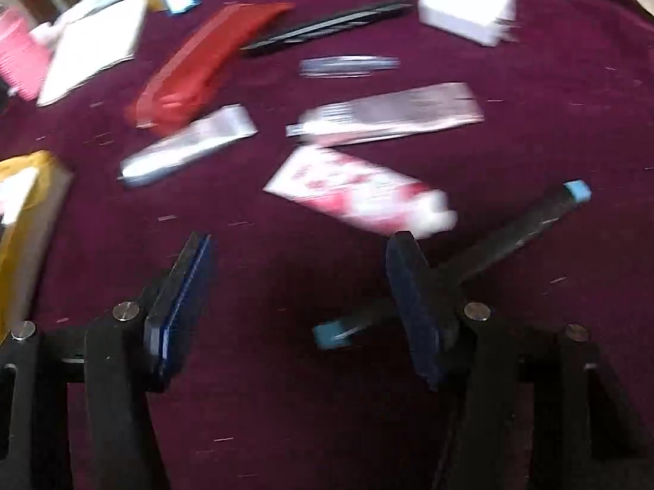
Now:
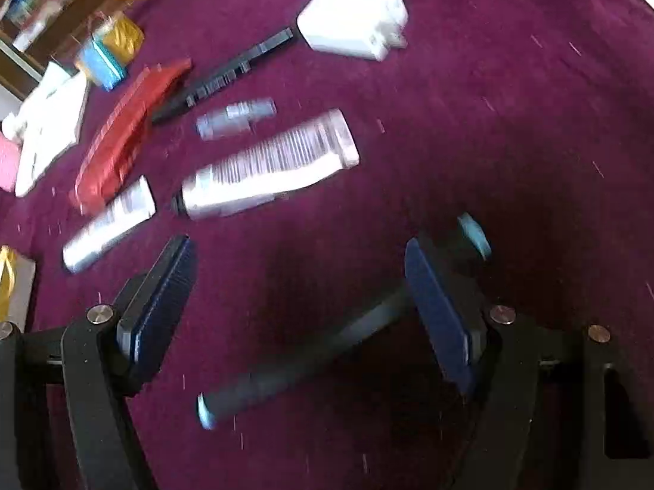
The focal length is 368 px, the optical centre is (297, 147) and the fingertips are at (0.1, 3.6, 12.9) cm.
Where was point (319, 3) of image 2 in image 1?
out of view
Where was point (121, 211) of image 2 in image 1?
[207, 130]
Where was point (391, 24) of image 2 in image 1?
[506, 22]
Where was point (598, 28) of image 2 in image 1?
out of view
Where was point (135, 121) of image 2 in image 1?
[226, 47]
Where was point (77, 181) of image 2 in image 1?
[147, 94]
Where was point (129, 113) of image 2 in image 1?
[217, 38]
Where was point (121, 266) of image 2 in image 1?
[198, 184]
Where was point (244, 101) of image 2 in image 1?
[354, 51]
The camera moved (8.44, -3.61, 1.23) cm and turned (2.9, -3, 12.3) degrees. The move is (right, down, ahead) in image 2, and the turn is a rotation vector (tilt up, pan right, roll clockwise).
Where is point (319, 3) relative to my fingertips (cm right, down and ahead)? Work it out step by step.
Match in image 1: out of view, so can't triangulate
Depth by eye ≈ 24.4 cm
Right of the camera ≈ 1.5 cm
Down from the camera ≈ -10.1 cm
From the fingertips = (right, down, depth) - fingertips = (1.5, -10.1, 24.4) - (0.1, 3.6, 12.9) = (1.4, -13.7, 11.5) cm
Between the fingers? no
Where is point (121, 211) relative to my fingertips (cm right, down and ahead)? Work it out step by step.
Match in image 1: (207, 130)
Lens distortion: too large to triangulate
Depth by eye ≈ 25.9 cm
Right of the camera ≈ -13.6 cm
Down from the camera ≈ 5.0 cm
From the fingertips = (right, down, depth) - fingertips = (-13.6, 5.0, 25.9) - (0.1, 3.6, 12.9) = (-13.7, 1.4, 13.0) cm
Between the fingers? no
